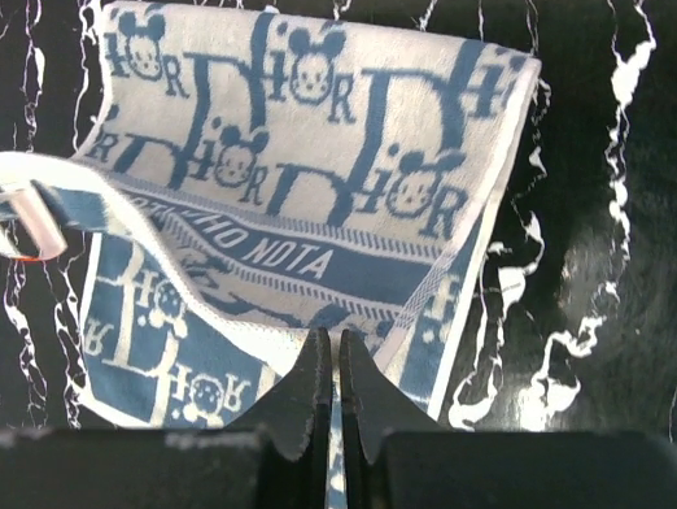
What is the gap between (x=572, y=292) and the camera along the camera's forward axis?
248 millimetres

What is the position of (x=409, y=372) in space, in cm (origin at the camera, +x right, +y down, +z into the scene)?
(3.9, 6.6, 28.1)

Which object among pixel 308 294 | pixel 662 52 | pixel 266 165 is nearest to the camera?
pixel 308 294

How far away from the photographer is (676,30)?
224 mm

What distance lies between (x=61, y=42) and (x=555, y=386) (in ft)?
1.249

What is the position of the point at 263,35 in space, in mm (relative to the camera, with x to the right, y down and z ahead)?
(-39, -115, 271)

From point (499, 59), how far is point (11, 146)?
0.349 metres

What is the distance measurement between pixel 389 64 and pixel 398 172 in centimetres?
5.1

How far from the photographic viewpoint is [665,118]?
228 mm

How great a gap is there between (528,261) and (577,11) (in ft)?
0.390

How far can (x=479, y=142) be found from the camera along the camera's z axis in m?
0.237

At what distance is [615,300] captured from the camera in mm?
241

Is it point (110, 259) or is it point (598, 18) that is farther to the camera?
point (110, 259)

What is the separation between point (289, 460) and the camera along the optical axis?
0.132 ft

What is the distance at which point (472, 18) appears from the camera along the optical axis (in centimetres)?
25.5

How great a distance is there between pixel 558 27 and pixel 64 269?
351mm

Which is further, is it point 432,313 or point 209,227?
point 432,313

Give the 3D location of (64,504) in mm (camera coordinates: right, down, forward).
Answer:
(-17, 15, 31)

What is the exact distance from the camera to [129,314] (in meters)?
0.348

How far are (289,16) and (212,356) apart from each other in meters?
0.207

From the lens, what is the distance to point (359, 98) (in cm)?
26.0

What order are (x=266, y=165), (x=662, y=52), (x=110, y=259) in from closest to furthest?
1. (x=662, y=52)
2. (x=266, y=165)
3. (x=110, y=259)

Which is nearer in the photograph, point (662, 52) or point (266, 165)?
point (662, 52)
